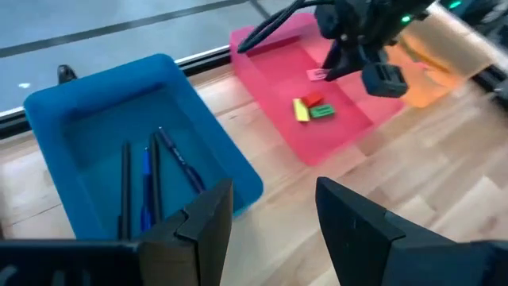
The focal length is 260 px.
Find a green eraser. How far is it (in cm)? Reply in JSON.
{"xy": [323, 110], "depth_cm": 44.7}
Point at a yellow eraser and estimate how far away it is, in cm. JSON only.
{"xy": [302, 112], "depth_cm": 44.0}
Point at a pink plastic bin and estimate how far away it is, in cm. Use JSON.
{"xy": [271, 68], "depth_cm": 48.3}
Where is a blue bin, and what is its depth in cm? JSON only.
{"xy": [105, 110], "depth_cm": 38.0}
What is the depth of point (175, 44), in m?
1.729
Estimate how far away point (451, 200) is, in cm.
40.7
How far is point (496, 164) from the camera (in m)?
0.460
